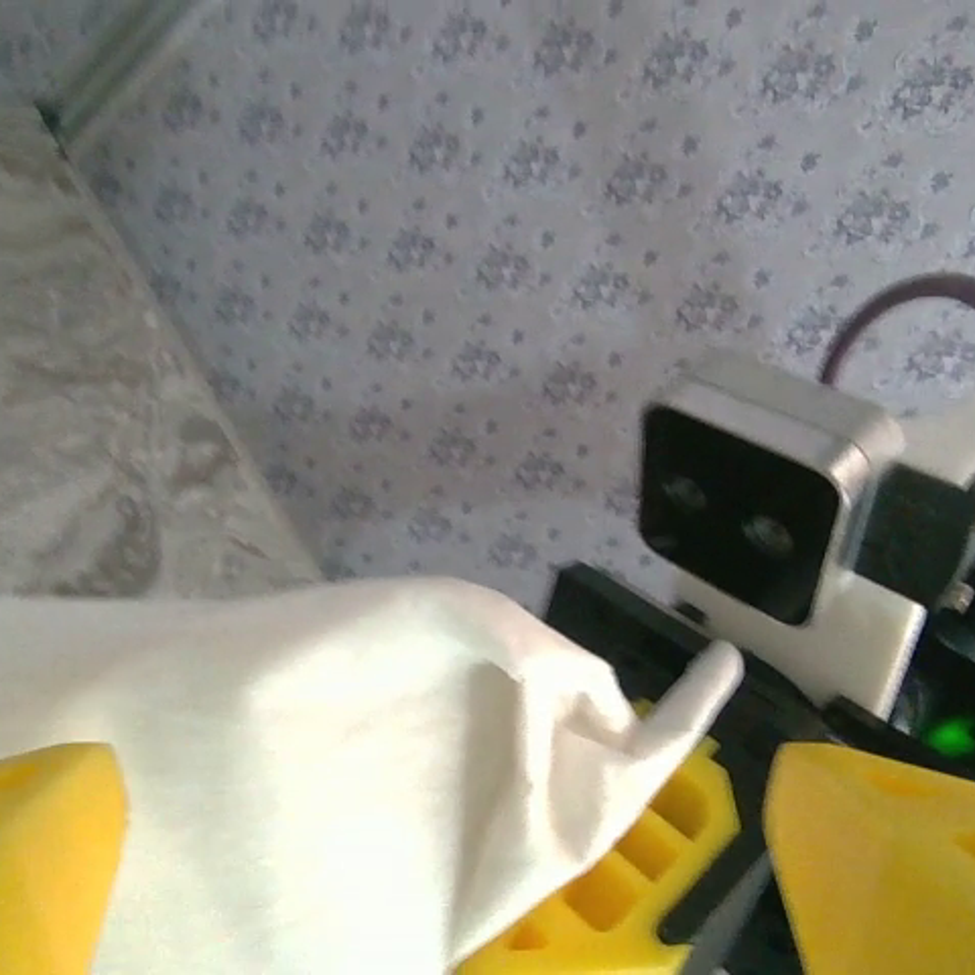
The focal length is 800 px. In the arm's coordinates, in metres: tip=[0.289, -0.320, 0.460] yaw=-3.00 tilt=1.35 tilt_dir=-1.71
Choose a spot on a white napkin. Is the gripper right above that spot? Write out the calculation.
White napkin: at (372, 766)
Going straight down, the gripper lands at: (246, 856)
Offset right in the image ≈ 0.011 m
Offset up in the image ≈ 0.014 m
Image right, in the arm's axes = (cos(yaw), sin(yaw)) = (cos(-3.00), sin(-3.00)) = (-0.990, -0.141)
Image up, in the arm's axes = (-sin(yaw), cos(yaw)) = (0.141, -0.990)
Move = offset right × image right + offset up × image up = 0.011 × (-0.990, -0.141) + 0.014 × (0.141, -0.990) = (-0.009, -0.015) m
Target = tip + move = (0.289, -0.320) + (-0.009, -0.015) = (0.280, -0.335) m
Length of the move = √((-0.009)² + (-0.015)²) = 0.017 m
Lined up (within 0.02 m)? 0.017 < 0.02, so yes
